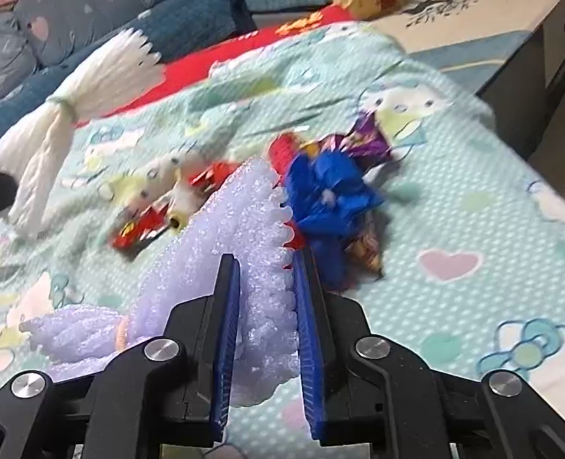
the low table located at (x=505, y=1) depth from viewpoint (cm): 87
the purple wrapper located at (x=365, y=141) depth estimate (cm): 30
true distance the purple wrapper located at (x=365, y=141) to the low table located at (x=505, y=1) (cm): 91
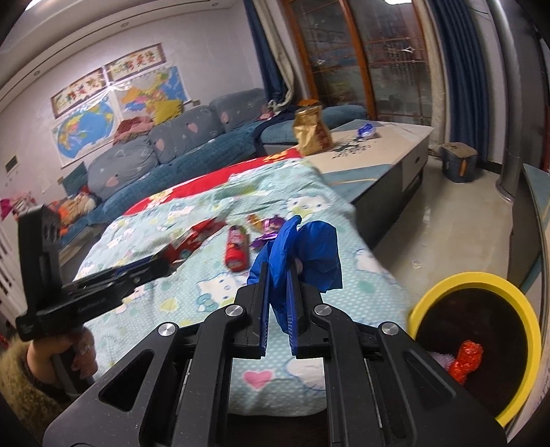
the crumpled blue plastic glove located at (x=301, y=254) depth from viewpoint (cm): 12
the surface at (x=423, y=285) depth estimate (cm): 73
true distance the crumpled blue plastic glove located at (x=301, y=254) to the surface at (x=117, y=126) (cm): 314
